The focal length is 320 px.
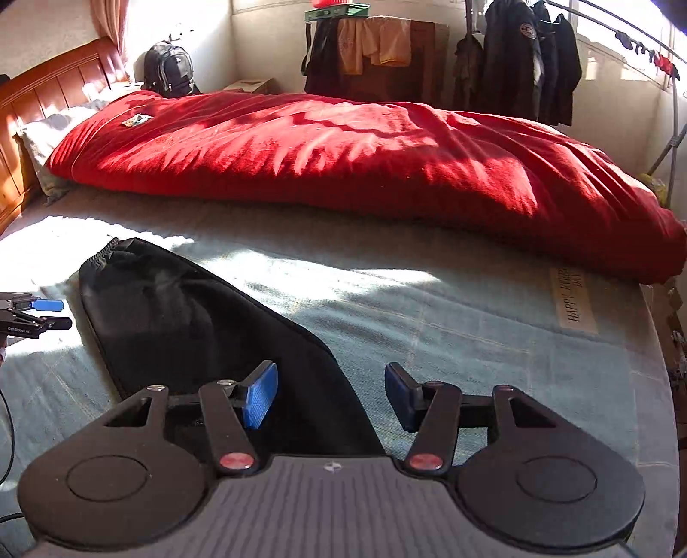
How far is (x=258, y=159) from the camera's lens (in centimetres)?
54.2

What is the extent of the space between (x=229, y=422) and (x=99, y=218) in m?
0.82

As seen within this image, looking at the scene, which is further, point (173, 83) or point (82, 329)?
point (173, 83)

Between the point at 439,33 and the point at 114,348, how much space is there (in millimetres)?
1752

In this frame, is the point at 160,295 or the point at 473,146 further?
the point at 473,146

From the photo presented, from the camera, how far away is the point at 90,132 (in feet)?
2.51

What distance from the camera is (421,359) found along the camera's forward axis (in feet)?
1.16

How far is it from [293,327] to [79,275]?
447 mm

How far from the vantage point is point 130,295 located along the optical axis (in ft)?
1.45

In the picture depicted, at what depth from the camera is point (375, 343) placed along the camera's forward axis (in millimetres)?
370

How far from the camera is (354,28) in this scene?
1132 mm

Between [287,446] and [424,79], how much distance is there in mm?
1631

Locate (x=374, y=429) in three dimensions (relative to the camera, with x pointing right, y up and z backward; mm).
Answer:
(41, -134, -301)

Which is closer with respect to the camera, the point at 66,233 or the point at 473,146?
the point at 473,146

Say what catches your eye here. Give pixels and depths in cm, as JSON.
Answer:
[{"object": "pale bed sheet", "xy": [451, 326], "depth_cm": 38.1}, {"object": "red duvet", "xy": [344, 163], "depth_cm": 50.4}, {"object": "sunlit bed", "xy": [430, 326], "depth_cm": 38.3}]

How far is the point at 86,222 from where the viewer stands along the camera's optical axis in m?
0.62

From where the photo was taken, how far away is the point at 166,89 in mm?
1324

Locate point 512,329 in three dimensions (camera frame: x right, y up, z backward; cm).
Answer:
(23.6, -4.5, -37.5)
